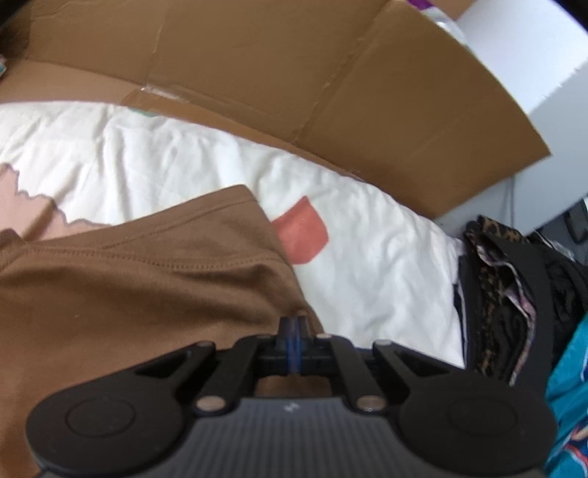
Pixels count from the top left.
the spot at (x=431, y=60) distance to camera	15.9 cm
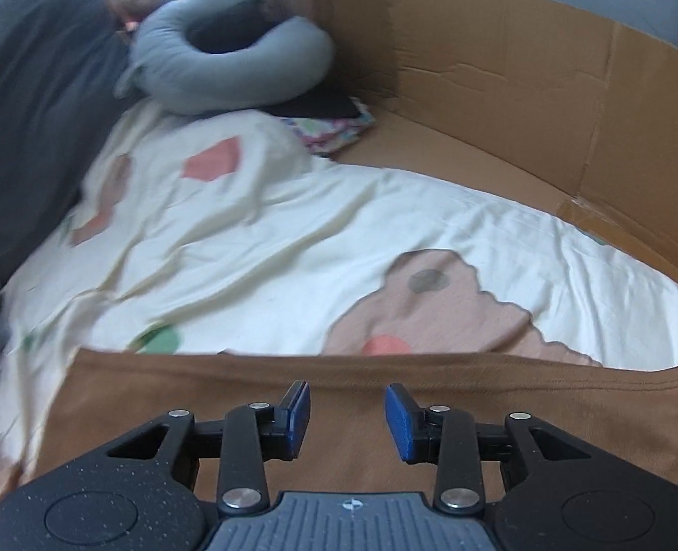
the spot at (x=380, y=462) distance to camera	20.0 cm
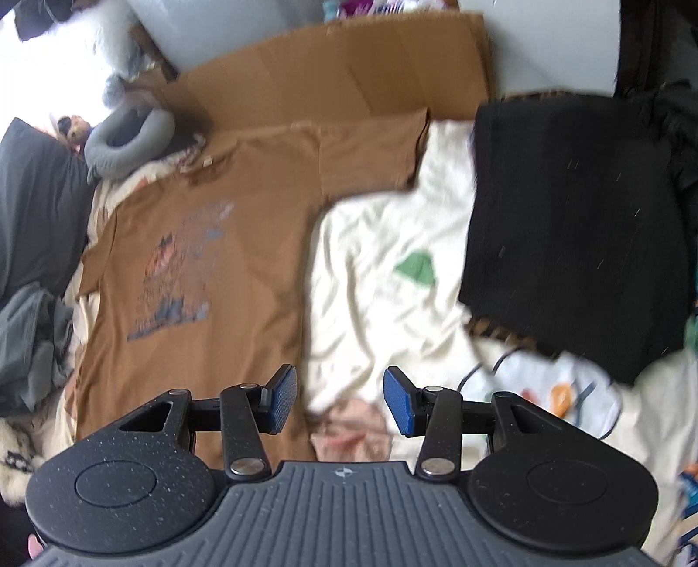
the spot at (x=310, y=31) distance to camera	43.1 cm
